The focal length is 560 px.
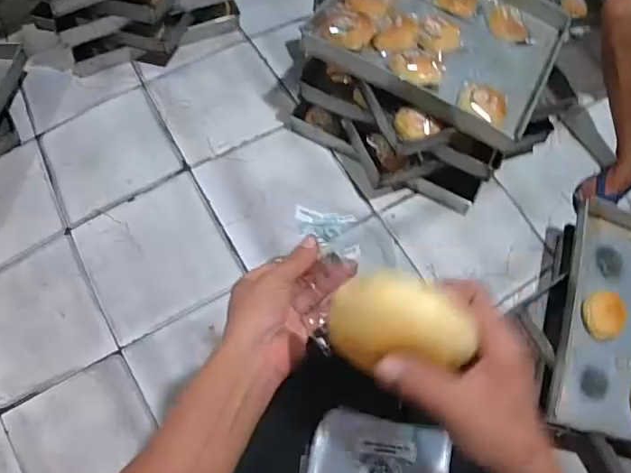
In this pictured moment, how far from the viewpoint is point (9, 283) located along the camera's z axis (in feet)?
3.542

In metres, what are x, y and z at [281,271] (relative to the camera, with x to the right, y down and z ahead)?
(-0.030, 0.030, 0.481)

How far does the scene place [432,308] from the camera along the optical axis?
31.6cm

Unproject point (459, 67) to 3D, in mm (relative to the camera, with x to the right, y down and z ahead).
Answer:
(284, -337, 1041)

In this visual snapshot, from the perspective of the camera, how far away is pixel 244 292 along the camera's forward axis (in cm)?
47.1

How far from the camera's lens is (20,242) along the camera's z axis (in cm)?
110.8

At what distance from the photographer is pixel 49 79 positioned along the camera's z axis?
1.276 metres

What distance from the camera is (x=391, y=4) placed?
1105 mm

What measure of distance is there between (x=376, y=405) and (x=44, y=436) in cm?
76.5

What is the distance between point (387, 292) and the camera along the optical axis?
322 mm

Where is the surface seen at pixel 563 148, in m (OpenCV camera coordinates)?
(0.624, -0.228, 1.294)

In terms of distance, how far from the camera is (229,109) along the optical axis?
128.2 centimetres

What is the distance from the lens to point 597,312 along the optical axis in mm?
959
